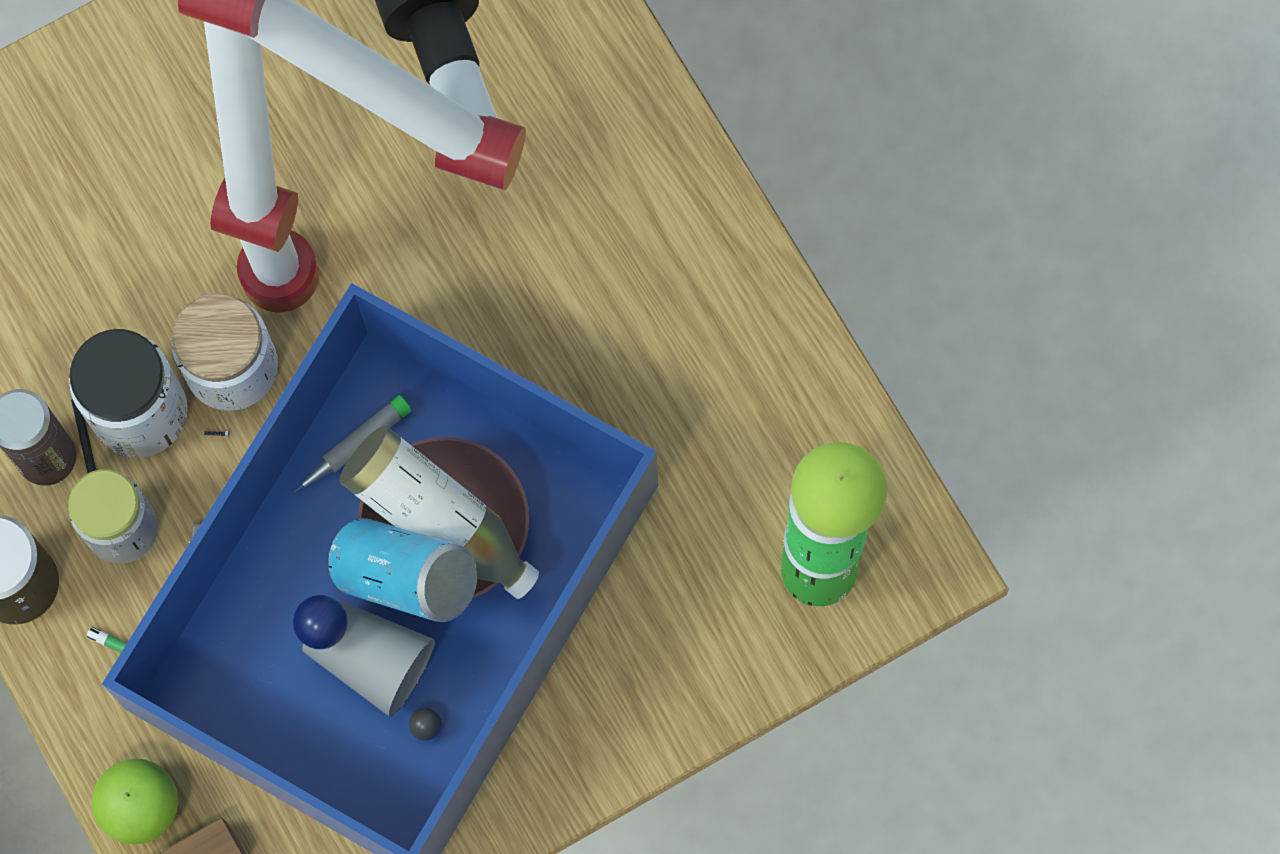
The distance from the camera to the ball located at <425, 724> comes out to 2.89 m.
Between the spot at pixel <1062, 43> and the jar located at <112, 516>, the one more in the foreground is the jar located at <112, 516>.
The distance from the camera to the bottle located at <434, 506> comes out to 2.83 m.
